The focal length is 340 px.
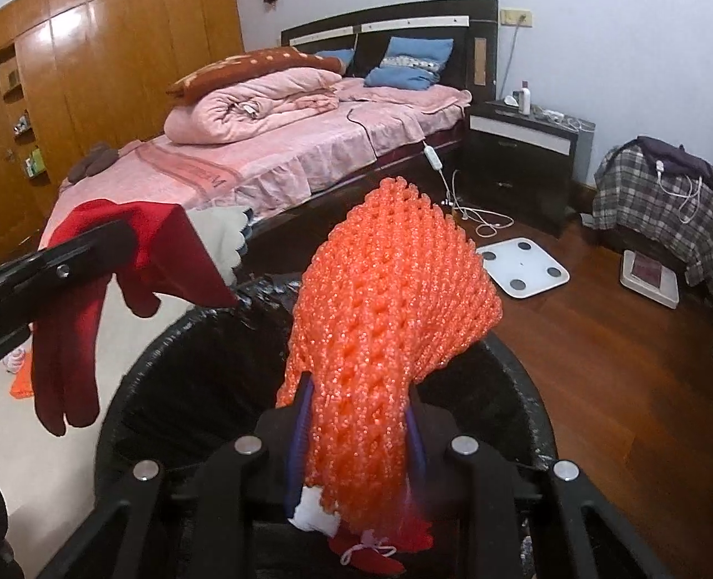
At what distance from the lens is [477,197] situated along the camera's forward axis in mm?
1448

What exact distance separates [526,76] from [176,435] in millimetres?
1795

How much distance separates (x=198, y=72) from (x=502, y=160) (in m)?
1.253

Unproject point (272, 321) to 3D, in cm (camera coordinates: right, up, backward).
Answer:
(-7.9, -3.0, -31.4)

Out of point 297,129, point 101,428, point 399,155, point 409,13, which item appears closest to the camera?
point 101,428

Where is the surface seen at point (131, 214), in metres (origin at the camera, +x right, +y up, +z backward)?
(-0.094, 0.032, -0.117)

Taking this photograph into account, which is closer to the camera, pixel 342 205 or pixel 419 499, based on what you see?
pixel 419 499

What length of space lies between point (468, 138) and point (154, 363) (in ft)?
4.759

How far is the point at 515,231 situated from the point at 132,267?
1.407 meters

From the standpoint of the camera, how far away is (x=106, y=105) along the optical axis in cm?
216.6

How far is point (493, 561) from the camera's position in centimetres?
4.1

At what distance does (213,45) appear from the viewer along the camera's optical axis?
2570 mm

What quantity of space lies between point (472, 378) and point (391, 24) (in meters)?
2.075

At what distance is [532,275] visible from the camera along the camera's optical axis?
105.8cm

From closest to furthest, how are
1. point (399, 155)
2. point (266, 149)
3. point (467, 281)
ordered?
point (467, 281)
point (266, 149)
point (399, 155)

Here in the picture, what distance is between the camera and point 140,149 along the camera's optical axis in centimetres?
159.4

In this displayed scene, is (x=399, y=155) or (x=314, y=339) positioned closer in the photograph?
(x=314, y=339)

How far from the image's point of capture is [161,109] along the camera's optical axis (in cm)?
258.5

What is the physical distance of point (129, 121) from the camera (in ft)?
7.912

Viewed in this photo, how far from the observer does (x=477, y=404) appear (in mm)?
247

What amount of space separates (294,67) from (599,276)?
145.3 centimetres

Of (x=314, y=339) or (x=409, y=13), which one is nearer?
(x=314, y=339)

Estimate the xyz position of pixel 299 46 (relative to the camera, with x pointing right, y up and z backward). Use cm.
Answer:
(-44.6, 192.5, -216.2)
